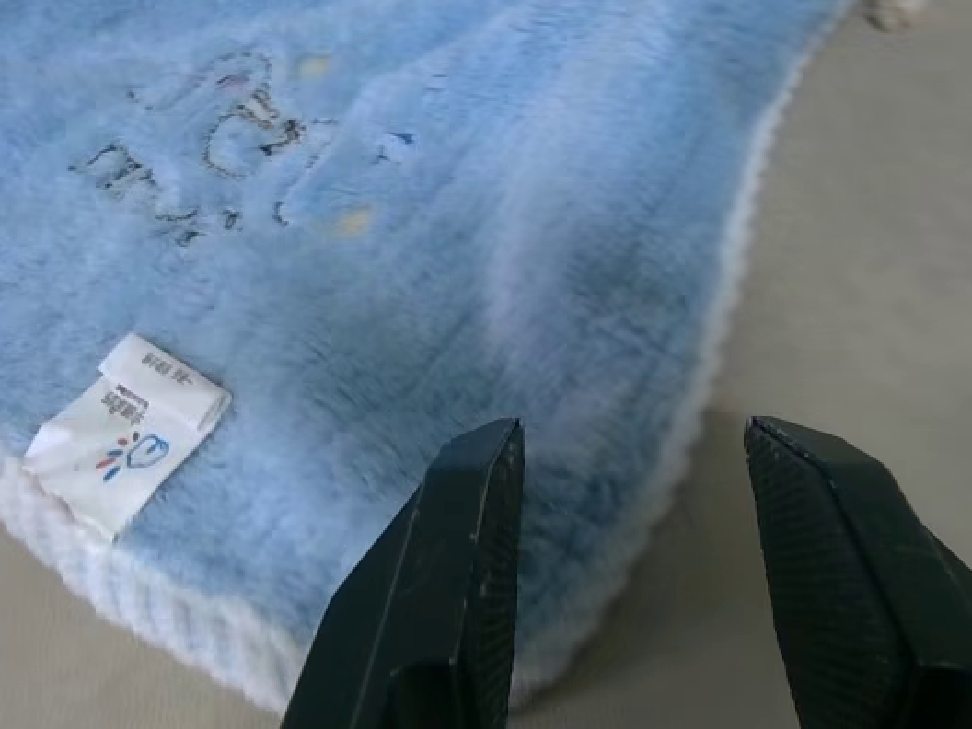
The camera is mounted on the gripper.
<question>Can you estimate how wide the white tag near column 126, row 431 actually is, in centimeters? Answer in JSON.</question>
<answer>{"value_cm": 2.6}</answer>
